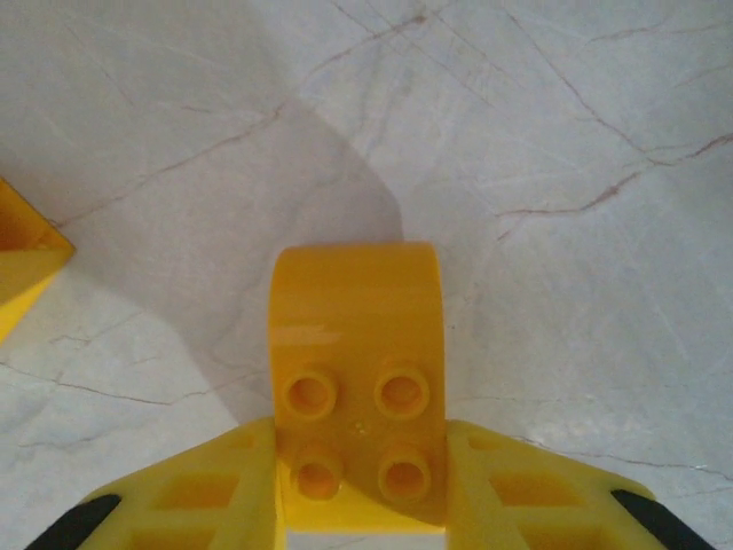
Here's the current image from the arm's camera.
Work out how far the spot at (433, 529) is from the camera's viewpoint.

Close to 84mm.

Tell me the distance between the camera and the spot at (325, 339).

I'd say 80mm.

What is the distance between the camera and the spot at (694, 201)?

Close to 91mm.

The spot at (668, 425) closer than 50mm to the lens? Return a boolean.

False

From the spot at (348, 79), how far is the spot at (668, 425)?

About 102mm, straight-line.

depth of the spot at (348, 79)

Looks like 96mm.

